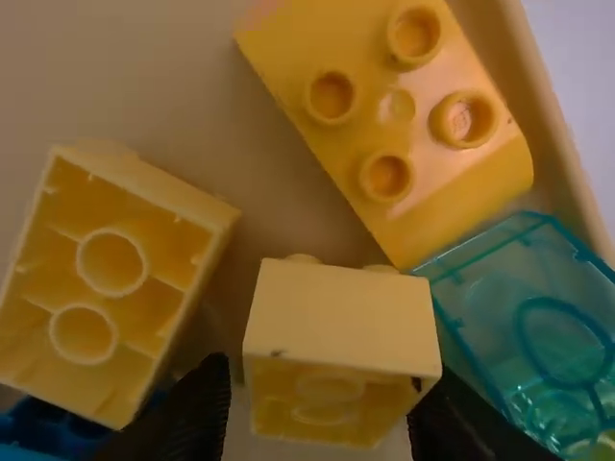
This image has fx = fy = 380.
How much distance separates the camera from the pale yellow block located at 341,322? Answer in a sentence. Relative to the camera, the pale yellow block located at 341,322 sits at a depth of 65 mm.
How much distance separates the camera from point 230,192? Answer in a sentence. Relative to the camera, point 230,192 sits at a depth of 89 mm.
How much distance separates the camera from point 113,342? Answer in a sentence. Relative to the camera, point 113,342 sits at a depth of 74 mm.
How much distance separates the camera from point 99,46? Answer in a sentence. Relative to the camera, point 99,46 sits at a depth of 83 mm.
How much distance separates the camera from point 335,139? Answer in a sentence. Relative to the camera, point 335,139 sits at a depth of 65 mm.
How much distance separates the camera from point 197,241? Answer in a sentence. Relative to the camera, point 197,241 sits at a depth of 71 mm.
